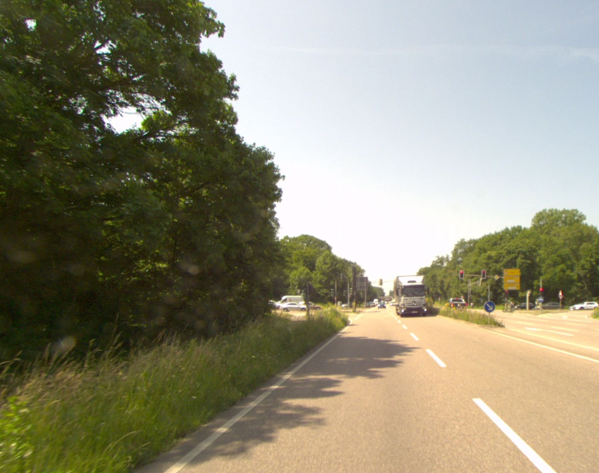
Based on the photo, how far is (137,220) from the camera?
9435 mm

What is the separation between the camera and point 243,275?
1977cm

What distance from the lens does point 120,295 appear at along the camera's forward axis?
57.2ft

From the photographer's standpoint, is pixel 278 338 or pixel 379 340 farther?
pixel 379 340

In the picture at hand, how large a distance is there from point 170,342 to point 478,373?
14428 mm

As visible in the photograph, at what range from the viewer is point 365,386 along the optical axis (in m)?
6.99

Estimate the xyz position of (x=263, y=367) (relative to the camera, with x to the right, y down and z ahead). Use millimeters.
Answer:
(-745, 2845, 8301)

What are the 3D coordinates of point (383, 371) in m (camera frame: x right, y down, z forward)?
(1.97, 3.13, 8.36)

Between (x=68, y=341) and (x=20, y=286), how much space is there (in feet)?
10.4

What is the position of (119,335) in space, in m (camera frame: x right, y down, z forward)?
(-6.64, 3.87, 15.87)

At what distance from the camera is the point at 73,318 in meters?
15.0

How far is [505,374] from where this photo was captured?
23.2ft

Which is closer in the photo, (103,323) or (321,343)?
(321,343)

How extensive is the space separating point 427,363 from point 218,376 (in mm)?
5126

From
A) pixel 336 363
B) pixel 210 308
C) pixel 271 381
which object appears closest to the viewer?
pixel 271 381

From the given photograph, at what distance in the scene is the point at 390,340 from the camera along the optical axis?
48.5 ft

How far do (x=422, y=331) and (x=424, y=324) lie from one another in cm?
582

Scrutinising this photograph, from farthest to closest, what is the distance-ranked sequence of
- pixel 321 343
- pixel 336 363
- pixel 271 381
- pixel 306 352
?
pixel 321 343
pixel 306 352
pixel 336 363
pixel 271 381

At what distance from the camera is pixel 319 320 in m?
17.9

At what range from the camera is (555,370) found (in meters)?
7.21

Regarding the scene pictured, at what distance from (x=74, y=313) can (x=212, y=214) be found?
6.06 m

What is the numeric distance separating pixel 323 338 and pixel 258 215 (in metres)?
5.52

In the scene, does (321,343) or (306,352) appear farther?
(321,343)
